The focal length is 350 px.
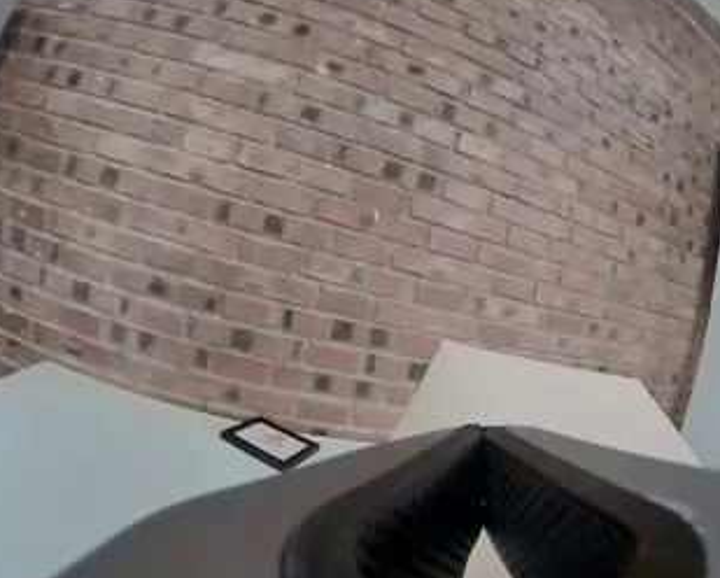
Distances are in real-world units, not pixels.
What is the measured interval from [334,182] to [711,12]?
1.84 meters

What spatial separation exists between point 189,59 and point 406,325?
0.73m

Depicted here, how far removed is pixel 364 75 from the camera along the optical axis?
69.9 cm

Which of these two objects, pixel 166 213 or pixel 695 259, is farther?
pixel 695 259

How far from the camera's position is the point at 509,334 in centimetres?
79.5

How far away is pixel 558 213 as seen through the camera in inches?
30.52

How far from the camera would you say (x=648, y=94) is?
2.507 feet

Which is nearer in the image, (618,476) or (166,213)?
(618,476)

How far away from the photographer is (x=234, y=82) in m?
0.68

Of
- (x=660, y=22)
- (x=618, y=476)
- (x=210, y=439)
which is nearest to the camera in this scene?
(x=618, y=476)

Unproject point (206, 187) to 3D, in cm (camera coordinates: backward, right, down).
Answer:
(-70.2, -31.3, -19.4)

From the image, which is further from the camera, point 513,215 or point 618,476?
point 513,215

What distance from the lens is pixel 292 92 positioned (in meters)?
0.69

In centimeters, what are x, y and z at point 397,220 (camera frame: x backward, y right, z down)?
(-74.1, 7.6, -14.6)

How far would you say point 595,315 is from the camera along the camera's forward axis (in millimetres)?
817

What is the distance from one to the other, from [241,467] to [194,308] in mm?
314

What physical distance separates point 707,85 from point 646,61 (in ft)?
1.33

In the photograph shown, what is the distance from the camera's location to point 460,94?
2.365 ft

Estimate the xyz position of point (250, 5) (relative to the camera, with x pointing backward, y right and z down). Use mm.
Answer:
(-659, -280, -600)

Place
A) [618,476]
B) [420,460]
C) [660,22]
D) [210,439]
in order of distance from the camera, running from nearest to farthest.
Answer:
1. [618,476]
2. [420,460]
3. [210,439]
4. [660,22]

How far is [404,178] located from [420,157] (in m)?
0.06

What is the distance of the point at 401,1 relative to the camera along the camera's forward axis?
68.1 centimetres

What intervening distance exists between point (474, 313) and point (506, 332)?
0.10 meters
